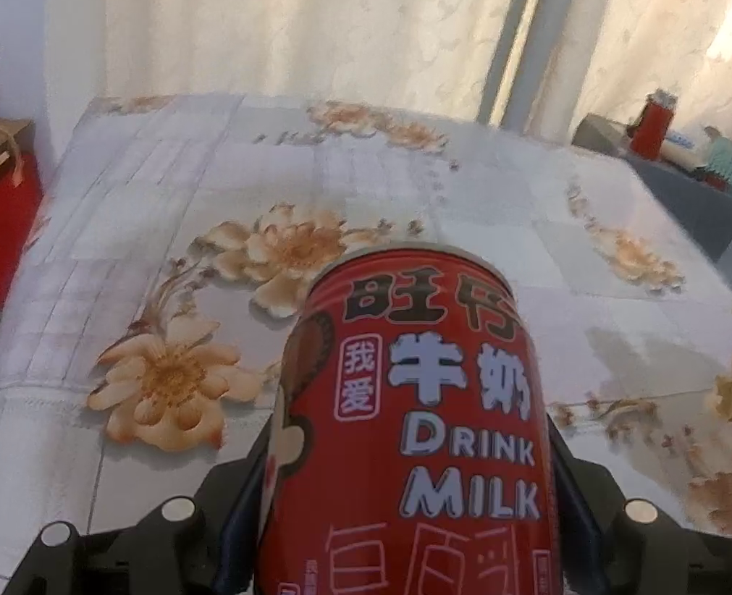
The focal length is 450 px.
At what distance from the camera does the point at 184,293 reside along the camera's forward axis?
260 mm

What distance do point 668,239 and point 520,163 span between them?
20.4 centimetres

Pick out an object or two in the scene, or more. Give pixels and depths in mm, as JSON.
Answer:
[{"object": "red milk drink can", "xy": [410, 471], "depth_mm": 68}]

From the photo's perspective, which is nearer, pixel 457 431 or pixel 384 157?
pixel 457 431

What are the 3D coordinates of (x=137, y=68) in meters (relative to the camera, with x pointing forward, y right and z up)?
(0.988, -0.632, 0.625)

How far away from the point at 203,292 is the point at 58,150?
1.02 m

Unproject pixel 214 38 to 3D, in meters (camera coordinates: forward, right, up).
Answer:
(0.963, -0.400, 0.666)

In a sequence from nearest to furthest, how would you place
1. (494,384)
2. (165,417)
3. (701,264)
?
(494,384), (165,417), (701,264)

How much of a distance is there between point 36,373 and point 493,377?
0.24 meters

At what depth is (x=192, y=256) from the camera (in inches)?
11.27

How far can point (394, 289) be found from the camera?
0.09m

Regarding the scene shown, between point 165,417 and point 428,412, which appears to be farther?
point 165,417

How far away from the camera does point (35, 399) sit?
186 mm

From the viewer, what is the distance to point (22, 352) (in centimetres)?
20.4

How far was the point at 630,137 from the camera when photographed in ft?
3.47

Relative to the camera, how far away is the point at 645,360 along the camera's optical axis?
0.28 metres

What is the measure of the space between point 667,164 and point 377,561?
1.29m

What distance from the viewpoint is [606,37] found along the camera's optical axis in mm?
931
